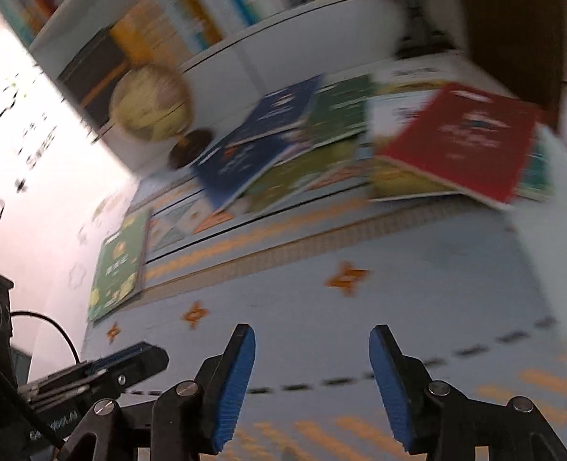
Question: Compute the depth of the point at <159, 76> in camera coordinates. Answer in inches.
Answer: The depth is 19.0 inches.

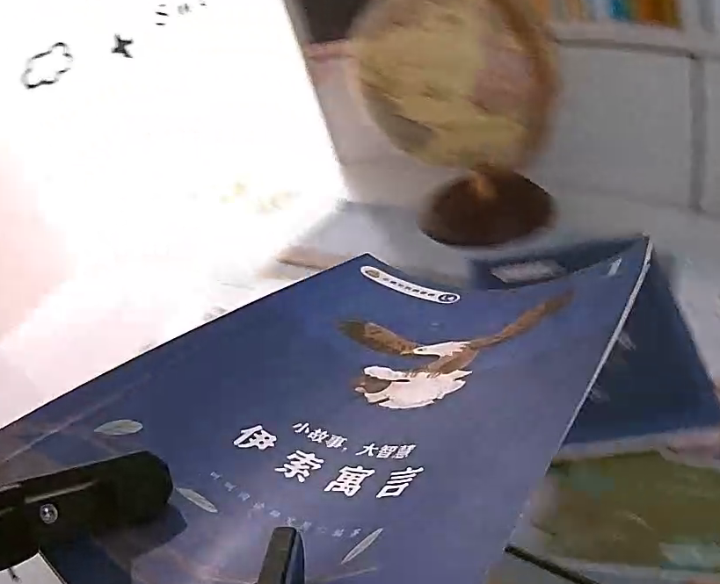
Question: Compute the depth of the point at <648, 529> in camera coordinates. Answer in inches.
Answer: The depth is 9.5 inches.

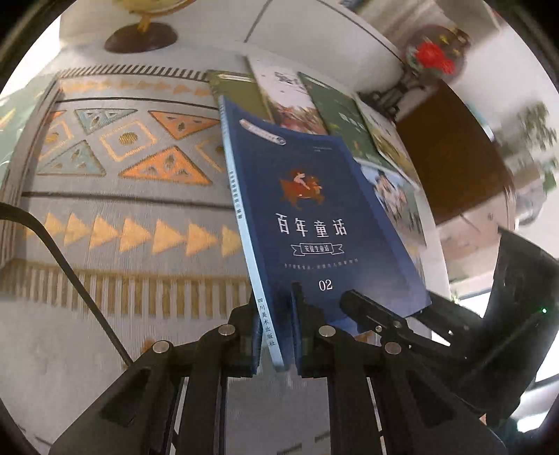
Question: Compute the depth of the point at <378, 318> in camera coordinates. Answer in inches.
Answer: The depth is 4.4 inches.

